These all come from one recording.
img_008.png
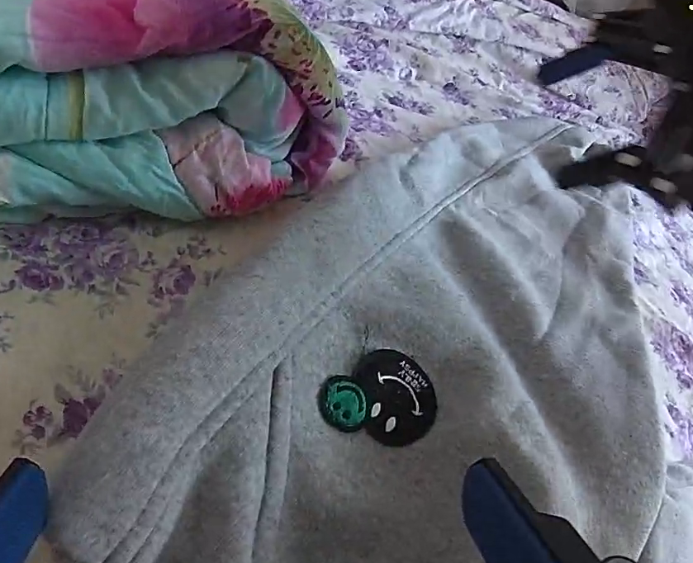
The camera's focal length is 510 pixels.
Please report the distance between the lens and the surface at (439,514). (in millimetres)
It's about 156 mm away.
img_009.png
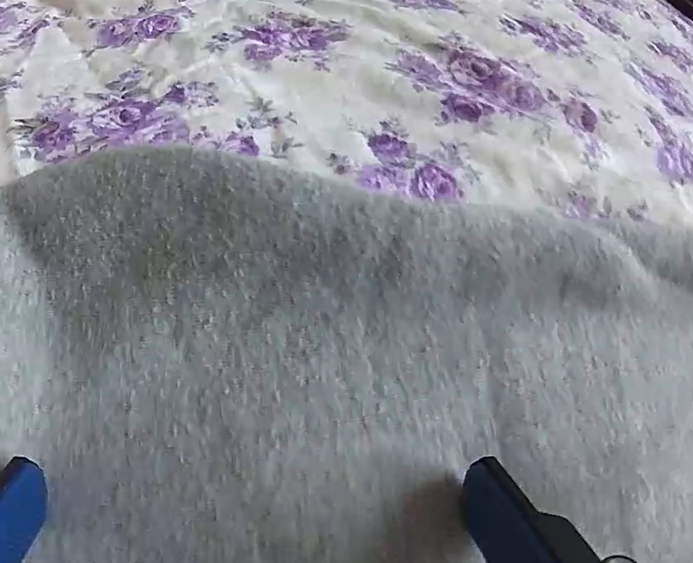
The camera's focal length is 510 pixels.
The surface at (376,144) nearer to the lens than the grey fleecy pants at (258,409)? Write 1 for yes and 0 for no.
0
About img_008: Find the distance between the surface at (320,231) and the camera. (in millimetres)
It's 213 mm away.
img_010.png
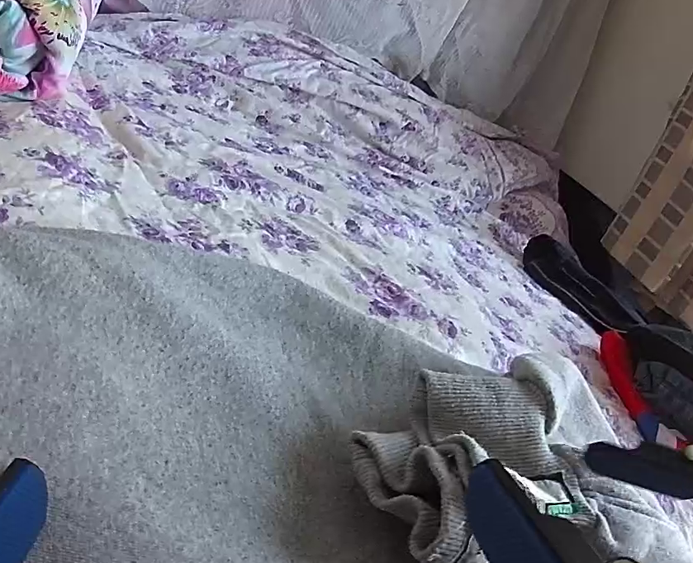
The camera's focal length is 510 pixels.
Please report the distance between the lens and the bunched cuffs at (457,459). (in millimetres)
It's 174 mm away.
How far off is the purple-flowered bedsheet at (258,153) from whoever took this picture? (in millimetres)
It's roughly 518 mm from the lens.
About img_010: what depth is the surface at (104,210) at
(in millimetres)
Somewhere near 263 mm.
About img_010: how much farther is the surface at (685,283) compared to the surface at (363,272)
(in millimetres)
My estimate is 473 mm.
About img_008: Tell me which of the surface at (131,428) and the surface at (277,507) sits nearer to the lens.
Should be the surface at (131,428).
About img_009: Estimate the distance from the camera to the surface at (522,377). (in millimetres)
Roughly 122 mm from the viewpoint.
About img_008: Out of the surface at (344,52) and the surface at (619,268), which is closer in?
The surface at (619,268), I think.
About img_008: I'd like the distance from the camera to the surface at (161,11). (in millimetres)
The surface at (161,11) sits about 181 mm away.
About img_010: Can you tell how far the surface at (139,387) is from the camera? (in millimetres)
146 mm.
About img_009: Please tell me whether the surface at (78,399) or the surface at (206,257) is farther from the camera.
The surface at (206,257) is farther.
